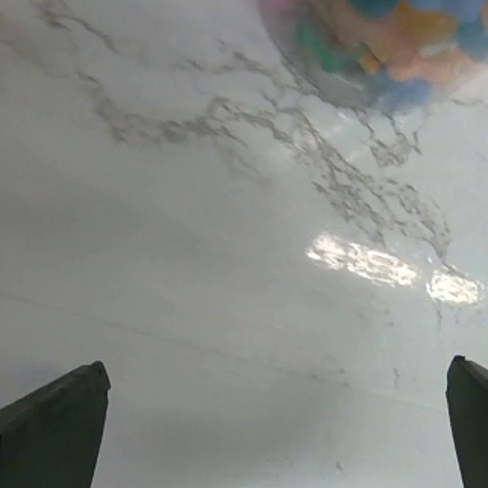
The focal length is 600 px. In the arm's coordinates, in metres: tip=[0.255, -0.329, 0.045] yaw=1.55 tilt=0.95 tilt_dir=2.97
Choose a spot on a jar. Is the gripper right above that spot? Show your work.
Jar: at (385, 20)
Going straight down, the gripper lands at: (251, 369)
Error right in the picture ≈ 0.027 m
Error up in the picture ≈ 0.091 m
Picture right, in the arm's axes = (cos(yaw), sin(yaw)) = (cos(1.55), sin(1.55)) = (0.021, 1.000)
Picture up, in the arm's axes = (-sin(yaw), cos(yaw)) = (-1.000, 0.021)
Move = error right × picture right + error up × picture up = 0.027 × (0.021, 1.000) + 0.091 × (-1.000, 0.021) = (-0.090, 0.029) m
Goal = tip + move = (0.255, -0.329) + (-0.090, 0.029) = (0.165, -0.300) m
Distance to move = √((-0.090)² + 0.029²) = 0.095 m
Lined up (within 0.02 m)? 0.095 ≥ 0.02, so no
